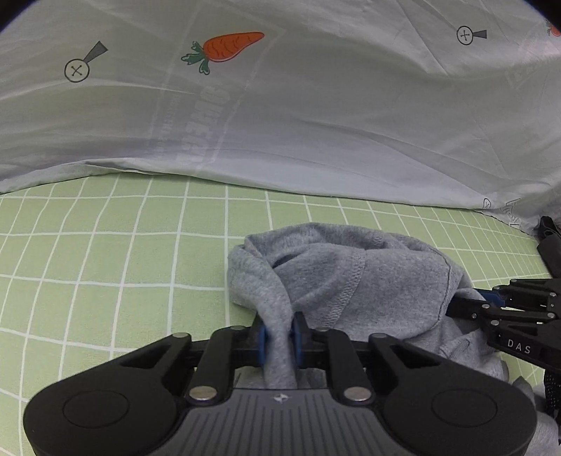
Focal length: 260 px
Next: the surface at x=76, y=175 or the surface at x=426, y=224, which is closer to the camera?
surface at x=76, y=175
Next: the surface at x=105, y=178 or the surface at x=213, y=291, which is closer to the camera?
surface at x=213, y=291
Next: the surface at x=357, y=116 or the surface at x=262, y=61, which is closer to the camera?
surface at x=262, y=61
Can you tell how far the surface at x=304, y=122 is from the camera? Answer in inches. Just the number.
10.0
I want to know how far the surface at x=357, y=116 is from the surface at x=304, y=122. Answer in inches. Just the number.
2.4
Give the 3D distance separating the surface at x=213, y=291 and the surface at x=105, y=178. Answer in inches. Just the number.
6.7
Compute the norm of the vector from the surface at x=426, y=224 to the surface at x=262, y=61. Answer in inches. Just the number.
10.1
